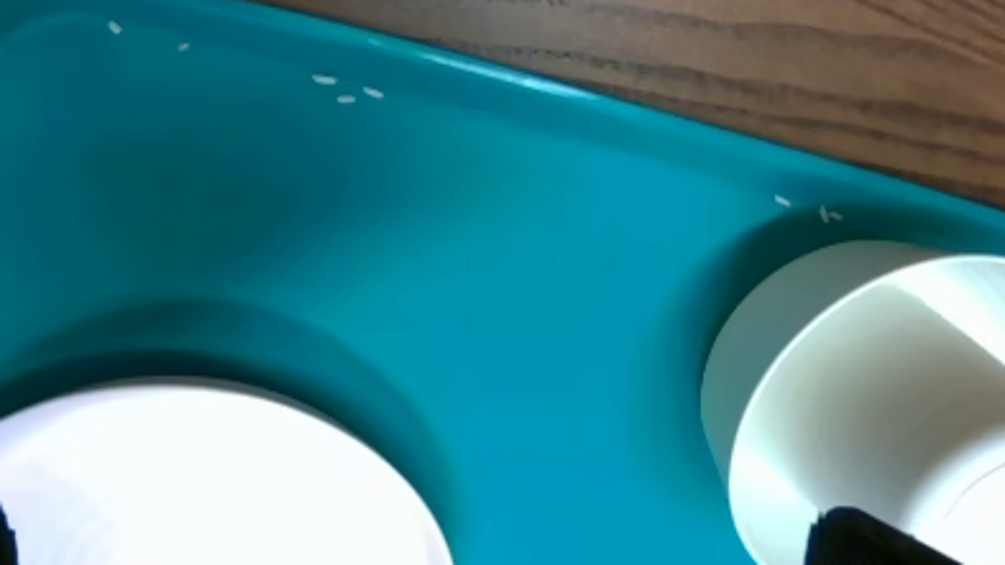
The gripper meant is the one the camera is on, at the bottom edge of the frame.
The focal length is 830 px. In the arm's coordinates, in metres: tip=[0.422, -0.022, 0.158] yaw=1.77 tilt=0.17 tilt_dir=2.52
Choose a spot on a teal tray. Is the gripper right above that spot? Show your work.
Teal tray: pixel (456, 256)
Going straight down, the gripper lands at: (341, 177)
Offset right in the image ≈ 0.035 m
Offset up in the image ≈ -0.027 m
Image right, in the arm's axes = (cos(yaw), sin(yaw)) = (cos(1.77), sin(1.77)) = (-0.198, 0.980)
Image up, in the arm's axes = (-sin(yaw), cos(yaw)) = (-0.980, -0.198)
Move = offset right * image right + offset up * image up = 0.035 * (-0.198, 0.980) + (-0.027) * (-0.980, -0.198) = (0.020, 0.040) m
New position = tip + move = (0.422, -0.022) + (0.020, 0.040) = (0.442, 0.018) m
Length of the move = sqrt(0.020^2 + 0.040^2) = 0.045 m
Lined up (within 0.02 m)? 0.045 >= 0.02, so no
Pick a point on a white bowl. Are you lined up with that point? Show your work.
White bowl: pixel (906, 382)
Going straight down, the gripper lands at: (341, 177)
Offset right in the image ≈ 0.147 m
Offset up in the image ≈ -0.042 m
Image right, in the arm's axes = (cos(yaw), sin(yaw)) = (cos(1.77), sin(1.77)) = (-0.198, 0.980)
Image up, in the arm's axes = (-sin(yaw), cos(yaw)) = (-0.980, -0.198)
Move = offset right * image right + offset up * image up = 0.147 * (-0.198, 0.980) + (-0.042) * (-0.980, -0.198) = (0.012, 0.152) m
New position = tip + move = (0.422, -0.022) + (0.012, 0.152) = (0.434, 0.130) m
Length of the move = sqrt(0.012^2 + 0.152^2) = 0.152 m
Lined up (within 0.02 m)? 0.152 >= 0.02, so no
